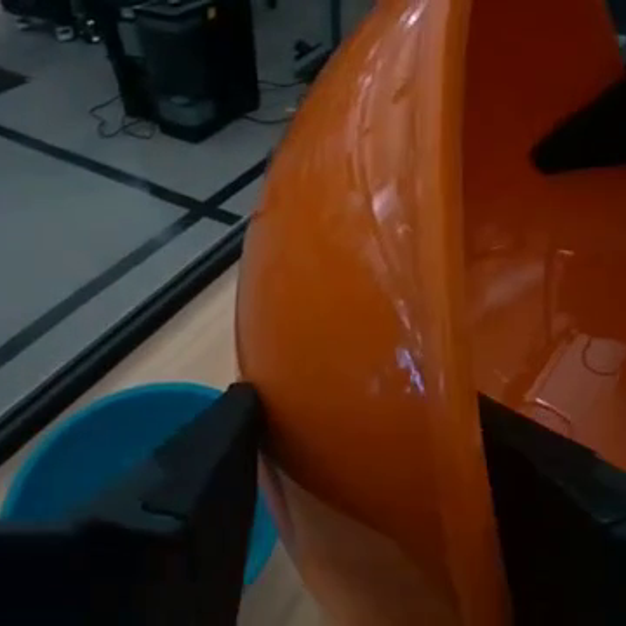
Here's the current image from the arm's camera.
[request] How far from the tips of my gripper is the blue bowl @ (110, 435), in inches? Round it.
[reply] 11 in
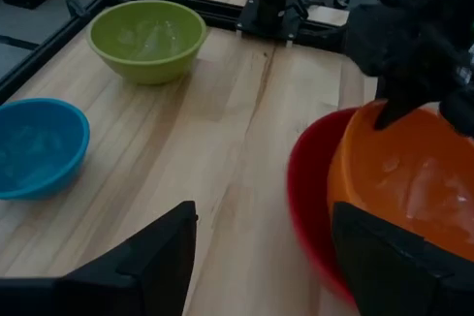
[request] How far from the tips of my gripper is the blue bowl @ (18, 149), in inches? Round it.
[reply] 17 in
